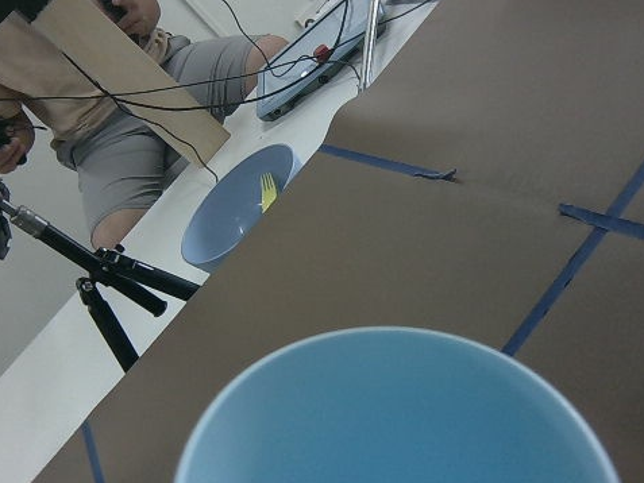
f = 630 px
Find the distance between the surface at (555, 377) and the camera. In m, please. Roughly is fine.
0.34 m
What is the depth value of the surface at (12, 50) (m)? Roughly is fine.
1.46 m
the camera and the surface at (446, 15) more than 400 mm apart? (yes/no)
Yes
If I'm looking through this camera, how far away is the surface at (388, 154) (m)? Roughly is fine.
0.61 m
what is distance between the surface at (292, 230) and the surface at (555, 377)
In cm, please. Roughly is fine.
35 cm
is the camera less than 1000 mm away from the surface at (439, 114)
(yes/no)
Yes
